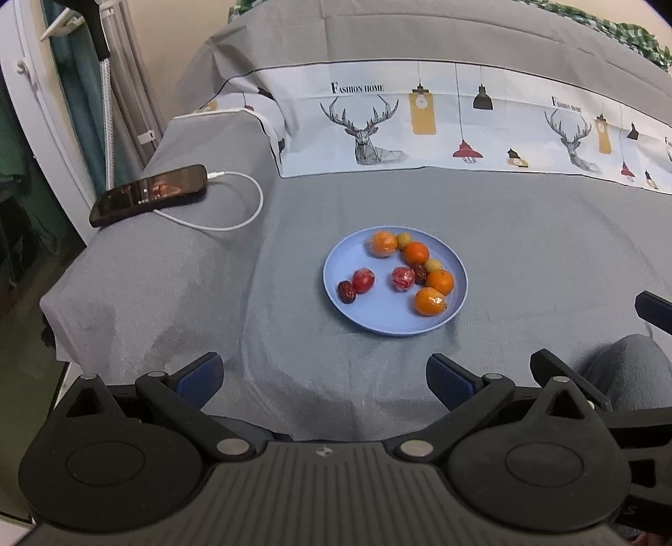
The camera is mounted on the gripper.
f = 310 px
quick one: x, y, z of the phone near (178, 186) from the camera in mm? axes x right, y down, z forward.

(-184, -115, 344)

